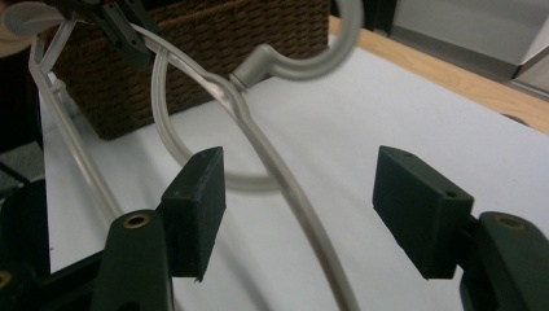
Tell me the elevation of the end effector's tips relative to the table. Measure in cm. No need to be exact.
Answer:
~15 cm
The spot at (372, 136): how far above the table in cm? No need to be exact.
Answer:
~0 cm
